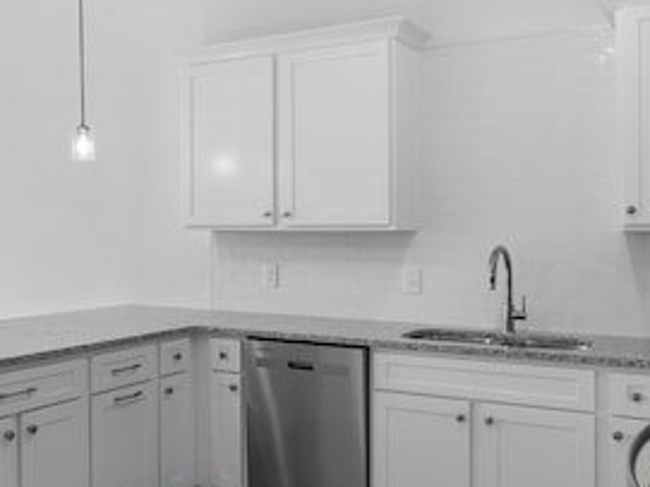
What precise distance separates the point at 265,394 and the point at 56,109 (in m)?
2.67

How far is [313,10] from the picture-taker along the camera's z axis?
4.32 m

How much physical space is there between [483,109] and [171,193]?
1.87 m

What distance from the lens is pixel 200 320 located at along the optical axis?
4052 millimetres

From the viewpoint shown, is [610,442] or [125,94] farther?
[125,94]

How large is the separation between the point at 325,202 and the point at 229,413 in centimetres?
111

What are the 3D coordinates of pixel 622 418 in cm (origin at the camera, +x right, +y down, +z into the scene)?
(107, 64, 308)

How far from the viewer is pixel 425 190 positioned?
401 cm

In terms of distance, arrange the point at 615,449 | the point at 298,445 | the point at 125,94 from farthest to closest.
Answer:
the point at 125,94 > the point at 298,445 > the point at 615,449

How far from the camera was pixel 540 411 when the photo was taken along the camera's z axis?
3.20 m

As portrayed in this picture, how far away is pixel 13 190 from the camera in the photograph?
5.40 metres

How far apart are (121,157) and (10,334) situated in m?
1.81

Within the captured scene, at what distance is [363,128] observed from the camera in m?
3.75

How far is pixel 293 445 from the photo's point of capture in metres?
3.68

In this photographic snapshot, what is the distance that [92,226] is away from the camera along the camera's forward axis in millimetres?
5020

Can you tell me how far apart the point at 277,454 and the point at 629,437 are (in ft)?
4.89

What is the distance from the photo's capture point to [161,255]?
4751 millimetres

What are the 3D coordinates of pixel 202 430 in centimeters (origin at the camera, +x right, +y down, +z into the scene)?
(-61, 92, 392)

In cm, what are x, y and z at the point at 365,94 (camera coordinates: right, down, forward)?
(17, -68, 375)

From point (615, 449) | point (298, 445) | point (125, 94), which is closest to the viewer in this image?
point (615, 449)

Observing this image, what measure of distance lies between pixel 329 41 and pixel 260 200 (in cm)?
83

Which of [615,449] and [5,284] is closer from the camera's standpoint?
[615,449]
